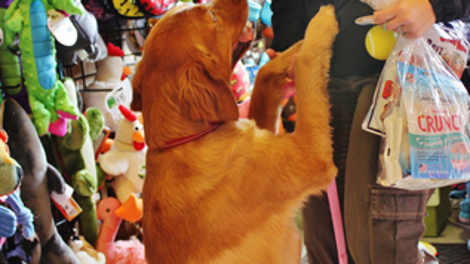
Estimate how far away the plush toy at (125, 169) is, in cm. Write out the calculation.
Opposite edges: (125, 106), (118, 217)
Physical size ≈ 36.1 cm
Size in the image = √((125 − 118)² + (217 − 106)²) = 111 px
Focal length ≈ 680 px
Distance = focal length × physical size / size in the image = 680 × 36.1 / 111 = 221.2 cm
